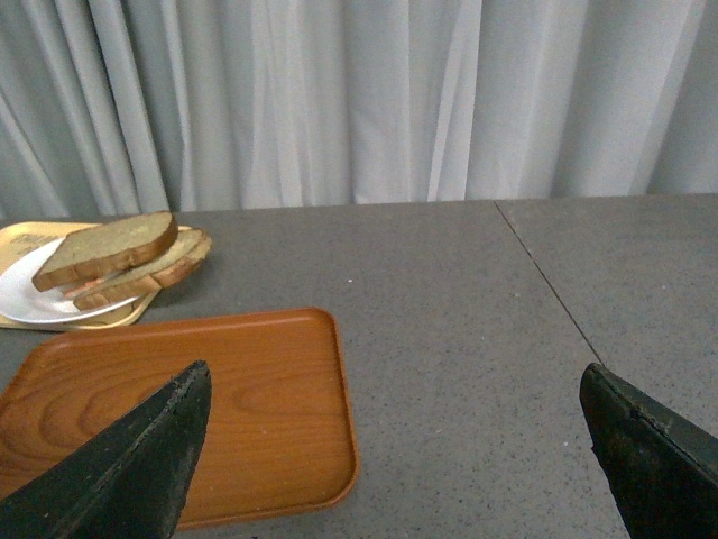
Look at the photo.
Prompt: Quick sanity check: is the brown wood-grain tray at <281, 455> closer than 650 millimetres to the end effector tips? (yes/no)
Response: Yes.

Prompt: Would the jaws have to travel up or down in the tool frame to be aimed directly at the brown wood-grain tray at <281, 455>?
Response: Down.

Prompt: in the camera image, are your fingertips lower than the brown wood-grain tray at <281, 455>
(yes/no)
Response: No.

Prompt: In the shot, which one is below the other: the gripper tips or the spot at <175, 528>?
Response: The spot at <175, 528>.

